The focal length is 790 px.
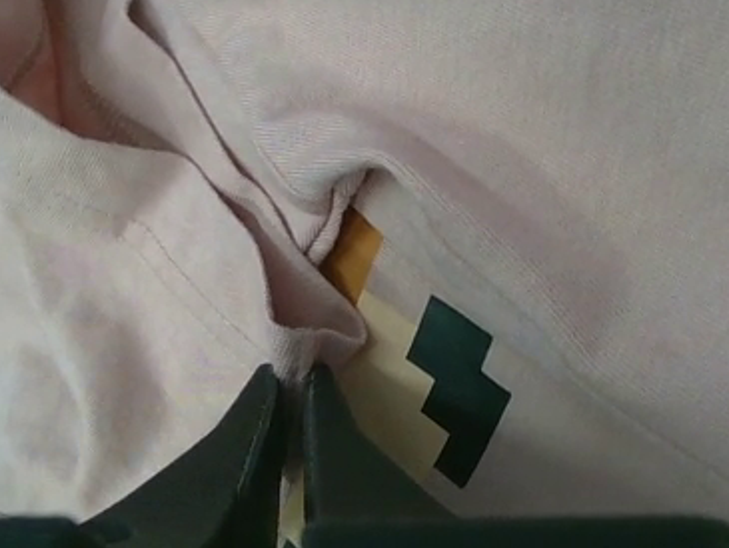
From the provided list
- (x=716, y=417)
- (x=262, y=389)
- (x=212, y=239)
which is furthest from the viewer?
(x=212, y=239)

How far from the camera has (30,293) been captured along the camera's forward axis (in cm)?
18.3

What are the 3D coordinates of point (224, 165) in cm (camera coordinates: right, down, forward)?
(-2.8, -2.2, 15.6)

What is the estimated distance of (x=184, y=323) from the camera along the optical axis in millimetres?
166

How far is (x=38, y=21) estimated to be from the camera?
0.584ft

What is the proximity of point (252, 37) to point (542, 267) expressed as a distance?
72mm

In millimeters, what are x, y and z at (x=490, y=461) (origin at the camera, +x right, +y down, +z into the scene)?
(21, 32, 135)

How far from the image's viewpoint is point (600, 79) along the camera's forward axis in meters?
0.116

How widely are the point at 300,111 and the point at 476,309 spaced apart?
1.83 inches

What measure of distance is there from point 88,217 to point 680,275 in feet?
0.401

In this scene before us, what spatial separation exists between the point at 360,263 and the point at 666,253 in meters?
0.056

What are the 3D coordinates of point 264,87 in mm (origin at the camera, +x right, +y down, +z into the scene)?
(-19, -35, 145)

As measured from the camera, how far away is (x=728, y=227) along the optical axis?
4.39 inches

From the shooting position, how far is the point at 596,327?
11.2 cm

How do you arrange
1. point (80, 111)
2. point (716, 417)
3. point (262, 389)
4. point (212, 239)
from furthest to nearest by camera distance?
point (80, 111), point (212, 239), point (262, 389), point (716, 417)

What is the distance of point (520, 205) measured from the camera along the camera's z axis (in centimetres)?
12.2

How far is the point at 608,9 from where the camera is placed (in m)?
0.113

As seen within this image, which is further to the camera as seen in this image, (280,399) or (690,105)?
(280,399)

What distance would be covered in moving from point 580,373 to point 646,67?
1.73 inches

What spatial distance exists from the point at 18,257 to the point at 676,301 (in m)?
0.147

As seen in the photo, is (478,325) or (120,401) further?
(120,401)

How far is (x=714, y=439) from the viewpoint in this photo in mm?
109

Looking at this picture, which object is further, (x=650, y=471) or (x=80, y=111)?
(x=80, y=111)
